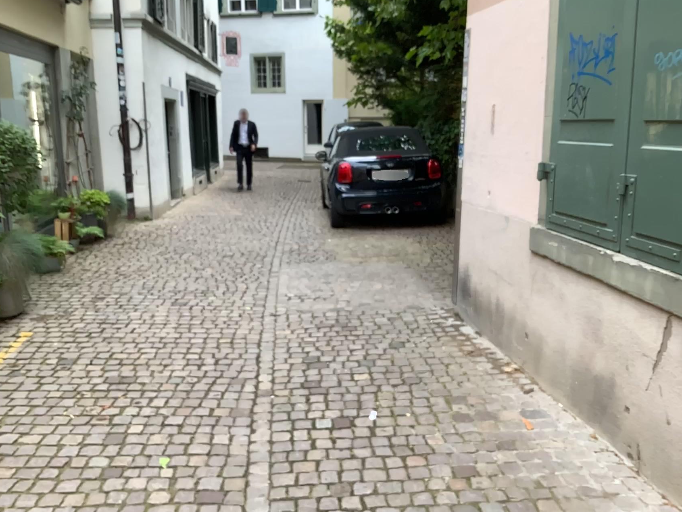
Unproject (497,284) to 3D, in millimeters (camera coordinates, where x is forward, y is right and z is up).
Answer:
(4249, 1016, -182)

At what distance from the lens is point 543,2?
3.47m

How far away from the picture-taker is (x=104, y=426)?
3.22 metres

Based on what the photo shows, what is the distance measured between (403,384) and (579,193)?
4.69 ft

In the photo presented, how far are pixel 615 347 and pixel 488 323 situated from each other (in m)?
1.56

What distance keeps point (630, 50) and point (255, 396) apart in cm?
251

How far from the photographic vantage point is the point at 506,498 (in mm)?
2595

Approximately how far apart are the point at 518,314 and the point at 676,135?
169cm

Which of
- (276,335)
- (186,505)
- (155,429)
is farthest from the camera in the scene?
(276,335)

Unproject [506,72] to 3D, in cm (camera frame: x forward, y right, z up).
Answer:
(398, 100, 111)

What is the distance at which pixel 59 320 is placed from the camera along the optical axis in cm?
483

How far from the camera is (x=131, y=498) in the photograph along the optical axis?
2.59 meters

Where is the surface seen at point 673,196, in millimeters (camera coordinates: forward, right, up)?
(2503, 1260, 226)

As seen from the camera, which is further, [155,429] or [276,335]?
[276,335]

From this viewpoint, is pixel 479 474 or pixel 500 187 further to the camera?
pixel 500 187

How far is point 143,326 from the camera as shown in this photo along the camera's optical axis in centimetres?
474

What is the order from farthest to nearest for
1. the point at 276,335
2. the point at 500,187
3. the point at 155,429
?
the point at 276,335 > the point at 500,187 > the point at 155,429

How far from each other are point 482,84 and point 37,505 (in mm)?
3534

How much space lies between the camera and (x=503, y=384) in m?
3.72

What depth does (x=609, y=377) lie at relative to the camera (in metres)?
2.96

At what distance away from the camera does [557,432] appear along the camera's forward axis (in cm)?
314

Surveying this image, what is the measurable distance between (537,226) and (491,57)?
4.13 ft

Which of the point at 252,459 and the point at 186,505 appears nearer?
the point at 186,505
